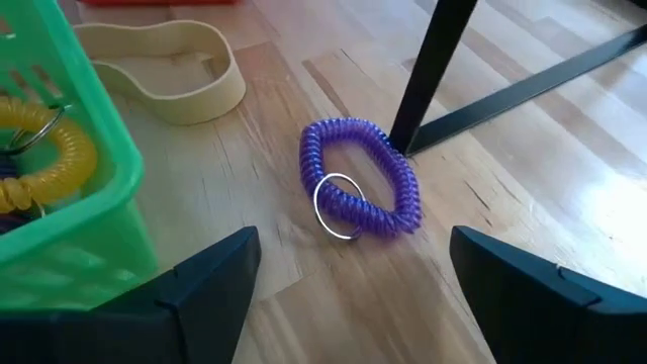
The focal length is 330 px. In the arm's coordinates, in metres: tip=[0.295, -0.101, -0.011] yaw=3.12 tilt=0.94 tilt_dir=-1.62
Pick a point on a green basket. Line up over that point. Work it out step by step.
Green basket: pixel (70, 219)
Going straight down, the gripper lands at: (359, 245)
Gap right in the image ≈ -0.056 m
Gap up in the image ≈ -0.019 m, ignoring height (the point only appears above the landing spot because of the viewpoint)
Image right, in the arm's axes = (cos(yaw), sin(yaw)) = (cos(3.12), sin(3.12)) = (-1.000, 0.022)
Image up, in the arm's axes = (-sin(yaw), cos(yaw)) = (-0.022, -1.000)
Move = gap right × image right + gap up × image up = -0.056 × (-1.000, 0.022) + (-0.019) × (-0.022, -1.000) = (0.056, 0.018) m
Goal = tip + move = (0.295, -0.101) + (0.056, 0.018) = (0.351, -0.083) m
Distance to move = √(0.056² + 0.018²) = 0.059 m
Lined up already (within 0.02 m)? 0.059 ≥ 0.02, so no
